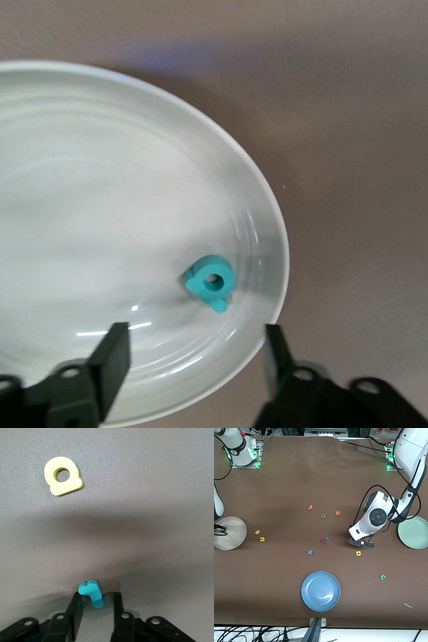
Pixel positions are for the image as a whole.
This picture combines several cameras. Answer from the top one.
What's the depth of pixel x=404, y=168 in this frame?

Somewhere near 18 cm.

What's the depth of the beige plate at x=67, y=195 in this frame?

Somewhere near 16 cm.

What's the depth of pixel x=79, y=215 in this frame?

Somewhere near 17 cm.

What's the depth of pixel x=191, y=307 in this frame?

Somewhere near 20 cm.

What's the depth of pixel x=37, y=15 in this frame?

Somewhere near 13 cm.

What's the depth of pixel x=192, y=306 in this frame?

Somewhere near 20 cm.

